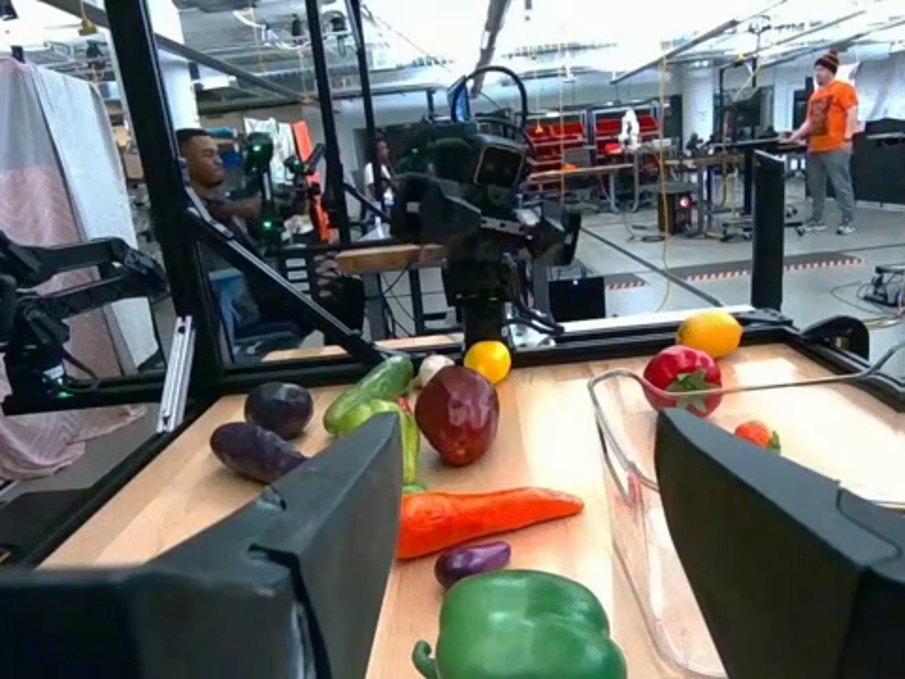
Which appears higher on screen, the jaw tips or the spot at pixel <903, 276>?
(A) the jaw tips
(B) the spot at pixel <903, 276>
(B) the spot at pixel <903, 276>
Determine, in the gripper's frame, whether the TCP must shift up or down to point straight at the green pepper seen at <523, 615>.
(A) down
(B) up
(A) down
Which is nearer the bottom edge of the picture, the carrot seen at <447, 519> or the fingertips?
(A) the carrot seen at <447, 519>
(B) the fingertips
(A) the carrot seen at <447, 519>
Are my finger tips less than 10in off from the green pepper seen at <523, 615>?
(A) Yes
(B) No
(A) Yes
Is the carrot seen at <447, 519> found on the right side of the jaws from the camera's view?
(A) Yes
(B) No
(B) No
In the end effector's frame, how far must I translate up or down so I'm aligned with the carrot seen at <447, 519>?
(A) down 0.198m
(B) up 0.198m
(A) down 0.198m
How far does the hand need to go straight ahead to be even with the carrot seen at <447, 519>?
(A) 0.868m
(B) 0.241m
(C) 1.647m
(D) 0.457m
(B) 0.241m
